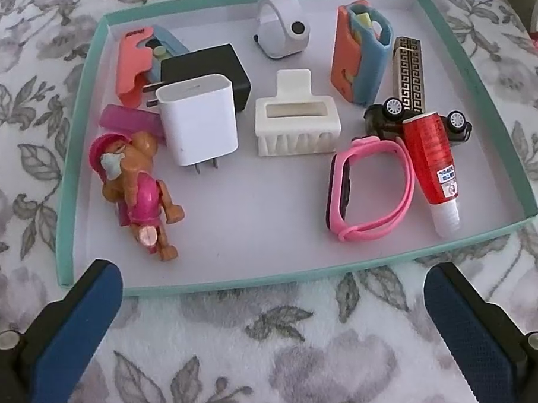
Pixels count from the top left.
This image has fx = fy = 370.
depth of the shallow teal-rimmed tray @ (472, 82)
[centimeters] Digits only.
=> 25.0
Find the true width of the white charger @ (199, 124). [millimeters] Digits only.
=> 41
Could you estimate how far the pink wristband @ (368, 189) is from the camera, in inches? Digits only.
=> 9.0
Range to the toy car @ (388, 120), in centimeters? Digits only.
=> 22.0
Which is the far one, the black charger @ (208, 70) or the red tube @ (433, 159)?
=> black charger
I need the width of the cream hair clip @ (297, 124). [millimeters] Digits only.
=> 52
